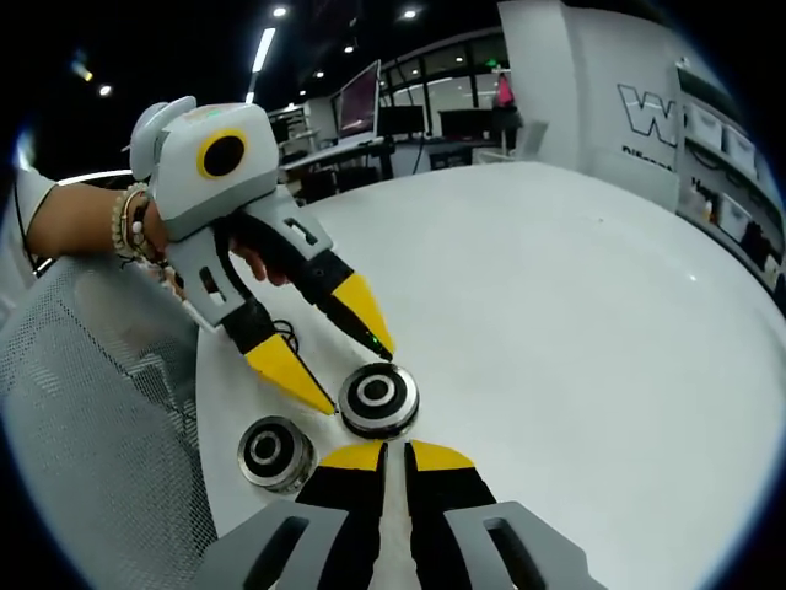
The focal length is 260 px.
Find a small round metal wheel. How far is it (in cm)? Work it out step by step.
Position in the image: (377, 398)
Opposite edges: (339, 400), (418, 400)
Size in the image = 418 - 339 = 79 px
Real size ~ 4.0 cm
Distance from the camera = focal length * real size / size in the image = 260 * 4.0 / 79 = 13.2 cm
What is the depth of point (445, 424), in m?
0.13
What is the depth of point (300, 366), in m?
0.12
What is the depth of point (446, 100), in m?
2.77
